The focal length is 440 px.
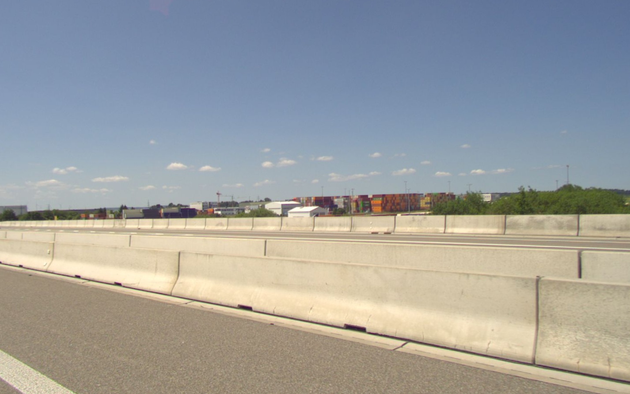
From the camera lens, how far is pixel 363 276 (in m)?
5.66

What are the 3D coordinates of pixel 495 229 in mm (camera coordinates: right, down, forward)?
(10249, 1832, 26329)

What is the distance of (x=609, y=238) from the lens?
22.6 metres

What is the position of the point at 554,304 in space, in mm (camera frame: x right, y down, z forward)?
(2277, 1008, 4412)

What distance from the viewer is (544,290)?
4471 mm

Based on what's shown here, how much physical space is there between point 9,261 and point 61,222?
66.7m

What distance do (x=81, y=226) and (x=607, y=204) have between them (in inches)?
3056

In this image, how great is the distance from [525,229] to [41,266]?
23427 millimetres

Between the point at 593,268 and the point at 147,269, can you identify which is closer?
the point at 593,268

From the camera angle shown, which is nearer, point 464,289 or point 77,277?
point 464,289

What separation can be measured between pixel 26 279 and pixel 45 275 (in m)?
0.53

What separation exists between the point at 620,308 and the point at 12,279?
12.2m

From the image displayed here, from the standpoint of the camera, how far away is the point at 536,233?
81.4 feet

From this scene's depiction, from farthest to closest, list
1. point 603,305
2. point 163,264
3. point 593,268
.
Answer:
point 163,264
point 593,268
point 603,305

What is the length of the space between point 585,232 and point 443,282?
21924mm

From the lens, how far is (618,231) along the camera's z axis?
73.7 feet

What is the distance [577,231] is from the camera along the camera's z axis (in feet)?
77.3

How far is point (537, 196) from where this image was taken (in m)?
77.4

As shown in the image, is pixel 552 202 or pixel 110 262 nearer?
pixel 110 262

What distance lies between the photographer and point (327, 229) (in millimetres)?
33950

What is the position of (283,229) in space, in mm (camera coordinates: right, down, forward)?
(-2726, 2642, 36825)

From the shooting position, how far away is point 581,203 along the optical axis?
6790cm

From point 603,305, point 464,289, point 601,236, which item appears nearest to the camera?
point 603,305
